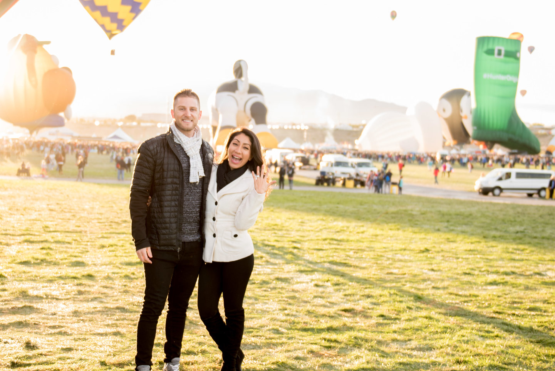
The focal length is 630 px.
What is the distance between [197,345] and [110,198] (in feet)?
47.5

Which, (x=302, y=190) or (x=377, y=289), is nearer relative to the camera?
(x=377, y=289)

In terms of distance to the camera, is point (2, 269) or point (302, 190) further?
point (302, 190)

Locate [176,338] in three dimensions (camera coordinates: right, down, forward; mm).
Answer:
(-683, 1026, 4190)

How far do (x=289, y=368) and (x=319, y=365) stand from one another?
0.80ft

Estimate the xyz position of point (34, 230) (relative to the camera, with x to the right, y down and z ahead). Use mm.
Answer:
(-4443, 823, 11113)

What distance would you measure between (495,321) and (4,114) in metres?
32.9

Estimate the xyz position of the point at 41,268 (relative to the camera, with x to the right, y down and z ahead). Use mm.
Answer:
(-2986, 1059, 7733)

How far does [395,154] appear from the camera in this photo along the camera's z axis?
74554mm

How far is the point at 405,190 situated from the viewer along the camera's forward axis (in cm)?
2973

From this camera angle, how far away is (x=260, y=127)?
37.2 meters

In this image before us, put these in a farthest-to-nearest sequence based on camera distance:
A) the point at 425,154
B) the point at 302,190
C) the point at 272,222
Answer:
the point at 425,154 → the point at 302,190 → the point at 272,222

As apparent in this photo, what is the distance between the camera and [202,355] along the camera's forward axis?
15.6 feet

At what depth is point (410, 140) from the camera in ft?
248

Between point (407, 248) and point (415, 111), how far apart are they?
6671 cm

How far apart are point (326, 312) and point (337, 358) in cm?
146

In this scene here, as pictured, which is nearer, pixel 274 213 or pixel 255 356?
pixel 255 356

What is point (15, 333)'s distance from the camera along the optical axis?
4990 mm

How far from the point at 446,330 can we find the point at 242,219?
2.82 meters

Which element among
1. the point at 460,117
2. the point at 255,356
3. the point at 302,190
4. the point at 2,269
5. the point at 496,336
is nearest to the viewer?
the point at 255,356

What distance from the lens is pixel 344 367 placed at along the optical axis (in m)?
4.69

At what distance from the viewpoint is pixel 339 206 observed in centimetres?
2003

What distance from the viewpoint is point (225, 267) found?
405cm
